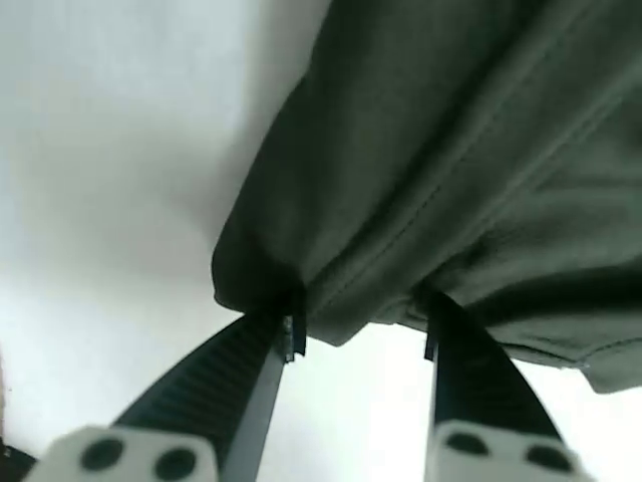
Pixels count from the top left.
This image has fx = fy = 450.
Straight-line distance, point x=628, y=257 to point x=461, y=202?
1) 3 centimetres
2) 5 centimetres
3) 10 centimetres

2) 5 centimetres

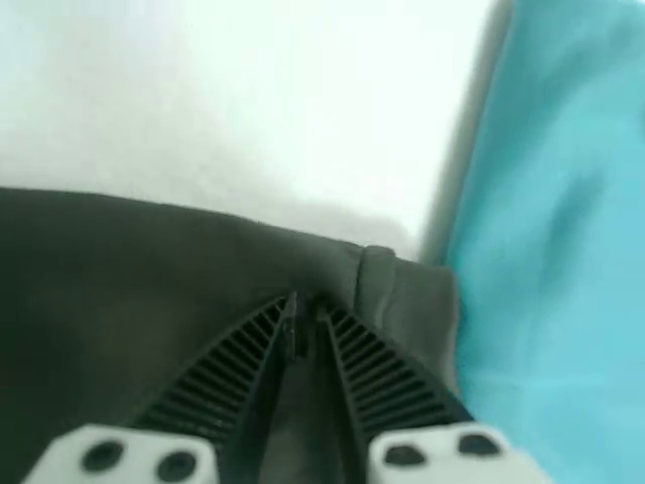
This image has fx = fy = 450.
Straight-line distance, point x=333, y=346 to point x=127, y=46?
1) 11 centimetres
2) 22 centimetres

1) 11 centimetres

